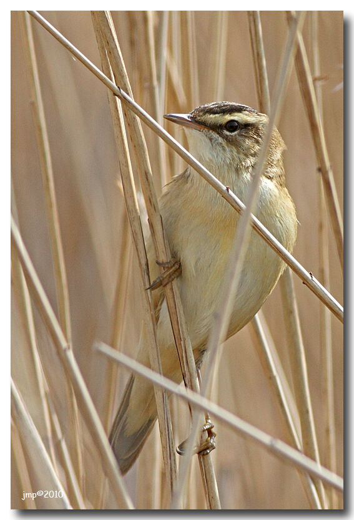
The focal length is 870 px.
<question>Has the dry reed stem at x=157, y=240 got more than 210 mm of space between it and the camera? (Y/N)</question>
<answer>Y</answer>
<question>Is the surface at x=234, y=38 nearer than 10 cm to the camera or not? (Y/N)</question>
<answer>N</answer>
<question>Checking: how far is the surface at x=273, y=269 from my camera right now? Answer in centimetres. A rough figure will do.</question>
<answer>About 28 cm</answer>
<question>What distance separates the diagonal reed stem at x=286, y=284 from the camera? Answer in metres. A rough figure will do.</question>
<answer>About 0.30 m</answer>
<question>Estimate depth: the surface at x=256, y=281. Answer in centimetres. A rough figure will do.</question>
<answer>About 28 cm</answer>
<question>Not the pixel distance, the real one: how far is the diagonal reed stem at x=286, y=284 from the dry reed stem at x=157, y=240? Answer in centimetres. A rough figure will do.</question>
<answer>About 6 cm</answer>
